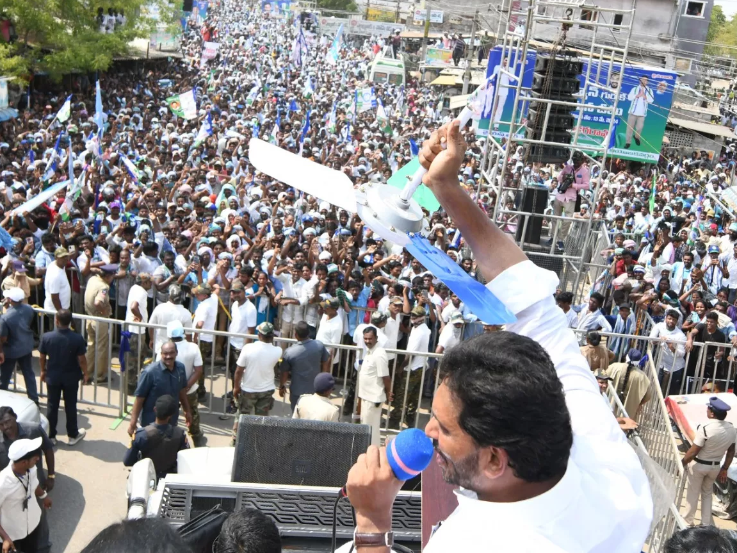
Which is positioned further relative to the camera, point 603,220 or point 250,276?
point 603,220

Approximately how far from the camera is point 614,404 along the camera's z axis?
6681mm

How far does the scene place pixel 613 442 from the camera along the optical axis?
1.50 metres

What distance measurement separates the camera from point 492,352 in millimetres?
1307

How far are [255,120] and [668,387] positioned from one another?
43.1 ft

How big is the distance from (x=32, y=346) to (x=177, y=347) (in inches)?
60.2

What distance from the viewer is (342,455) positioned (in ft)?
12.2

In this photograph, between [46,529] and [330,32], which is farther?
[330,32]

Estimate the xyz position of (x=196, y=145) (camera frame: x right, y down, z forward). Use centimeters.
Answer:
(-330, -252, 1501)

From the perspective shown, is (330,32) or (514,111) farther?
(330,32)

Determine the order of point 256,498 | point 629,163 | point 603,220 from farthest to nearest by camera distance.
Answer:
1. point 629,163
2. point 603,220
3. point 256,498

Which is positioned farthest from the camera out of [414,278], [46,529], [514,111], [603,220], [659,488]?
[603,220]

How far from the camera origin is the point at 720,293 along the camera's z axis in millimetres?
9934

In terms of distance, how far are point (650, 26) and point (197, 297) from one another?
3379 centimetres

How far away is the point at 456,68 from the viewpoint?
36355 millimetres

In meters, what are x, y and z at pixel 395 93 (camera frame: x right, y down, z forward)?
(1.00, -6.78, 28.95)

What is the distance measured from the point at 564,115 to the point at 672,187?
1275 cm

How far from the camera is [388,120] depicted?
782 inches

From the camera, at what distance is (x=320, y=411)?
5.96 meters

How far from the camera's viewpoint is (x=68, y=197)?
33.2 feet

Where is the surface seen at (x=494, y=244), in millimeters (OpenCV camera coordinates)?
(274, -70, 1699)

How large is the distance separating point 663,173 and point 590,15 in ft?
49.7

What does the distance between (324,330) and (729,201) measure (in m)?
11.0
